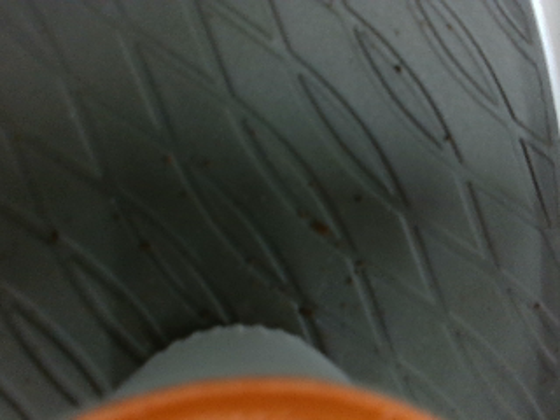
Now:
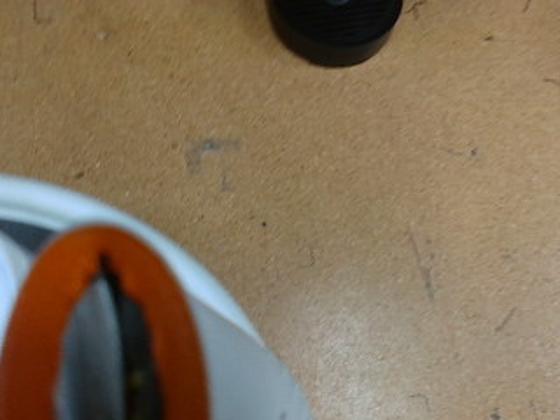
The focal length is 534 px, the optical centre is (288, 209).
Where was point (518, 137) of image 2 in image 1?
out of view
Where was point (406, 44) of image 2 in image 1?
out of view
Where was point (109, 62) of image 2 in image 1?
out of view
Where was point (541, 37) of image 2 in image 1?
out of view
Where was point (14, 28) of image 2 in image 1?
out of view
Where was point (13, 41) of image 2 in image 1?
out of view
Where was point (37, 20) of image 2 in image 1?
out of view
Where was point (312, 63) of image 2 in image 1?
out of view
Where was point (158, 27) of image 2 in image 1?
out of view
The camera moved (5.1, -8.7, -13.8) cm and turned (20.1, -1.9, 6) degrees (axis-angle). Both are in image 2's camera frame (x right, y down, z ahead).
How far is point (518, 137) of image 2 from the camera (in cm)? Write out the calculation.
Match in image 1: out of view, so can't triangulate
Depth ≈ 47.6 cm
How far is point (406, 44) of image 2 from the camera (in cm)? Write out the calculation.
Match in image 1: out of view, so can't triangulate
Depth ≈ 49.1 cm
